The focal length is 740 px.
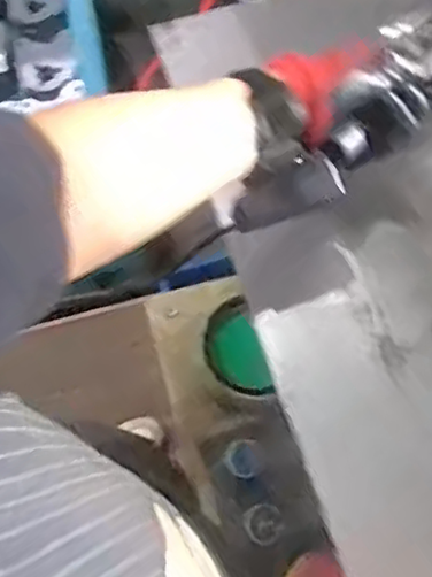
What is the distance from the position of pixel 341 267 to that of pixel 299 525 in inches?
7.96

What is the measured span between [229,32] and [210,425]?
34.4 centimetres

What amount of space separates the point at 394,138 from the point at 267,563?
0.34 metres

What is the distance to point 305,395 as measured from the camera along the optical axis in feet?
1.84

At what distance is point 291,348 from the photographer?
0.57 m

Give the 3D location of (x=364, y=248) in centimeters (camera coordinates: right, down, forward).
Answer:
(11.9, -3.2, 58.4)

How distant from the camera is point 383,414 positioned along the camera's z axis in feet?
1.80

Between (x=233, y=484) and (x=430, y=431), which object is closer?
(x=430, y=431)

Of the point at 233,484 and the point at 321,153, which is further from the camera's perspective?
the point at 233,484

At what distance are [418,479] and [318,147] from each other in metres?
0.25

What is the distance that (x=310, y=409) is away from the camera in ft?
1.84

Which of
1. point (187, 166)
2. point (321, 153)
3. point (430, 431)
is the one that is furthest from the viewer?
point (430, 431)

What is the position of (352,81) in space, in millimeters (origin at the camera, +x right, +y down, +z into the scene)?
(91, -138, 477)

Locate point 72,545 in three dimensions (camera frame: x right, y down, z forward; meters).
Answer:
(-0.045, 0.082, 0.255)

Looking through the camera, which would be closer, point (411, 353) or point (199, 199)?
point (199, 199)

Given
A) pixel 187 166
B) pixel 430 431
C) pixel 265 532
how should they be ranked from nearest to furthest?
pixel 187 166 → pixel 430 431 → pixel 265 532

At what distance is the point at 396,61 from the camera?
501mm

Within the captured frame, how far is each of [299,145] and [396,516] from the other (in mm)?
272

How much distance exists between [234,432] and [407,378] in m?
0.15

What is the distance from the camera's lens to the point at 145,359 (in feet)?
2.09

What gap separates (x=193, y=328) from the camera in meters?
0.65

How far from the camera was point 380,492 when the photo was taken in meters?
0.54

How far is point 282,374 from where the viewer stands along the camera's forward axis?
22.37 inches
